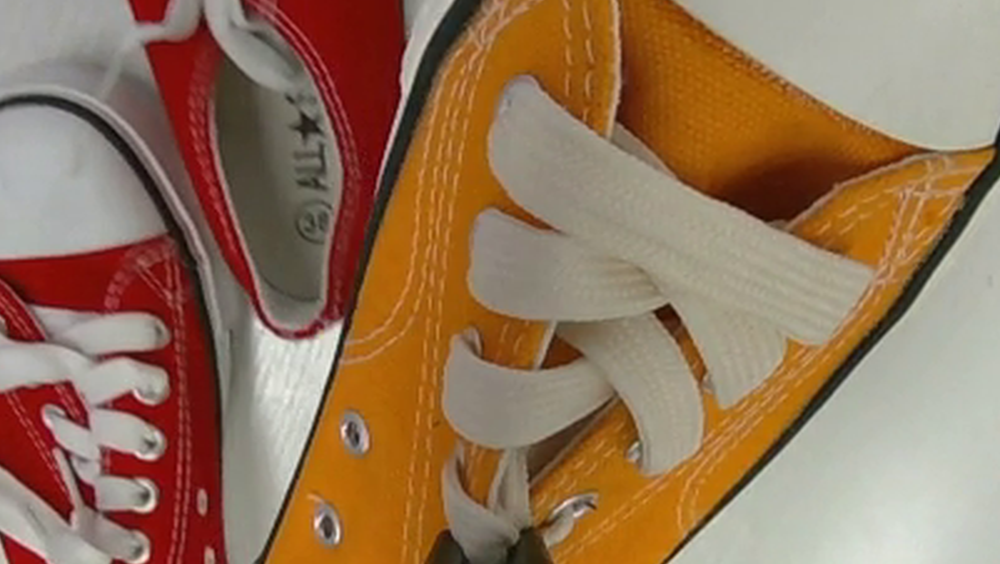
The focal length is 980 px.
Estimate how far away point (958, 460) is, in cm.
34.9
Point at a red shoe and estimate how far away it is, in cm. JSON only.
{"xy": [88, 345], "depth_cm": 27.6}
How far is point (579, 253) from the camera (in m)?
0.116
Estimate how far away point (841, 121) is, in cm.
11.5
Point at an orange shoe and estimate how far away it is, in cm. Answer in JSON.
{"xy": [729, 68], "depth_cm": 11.1}
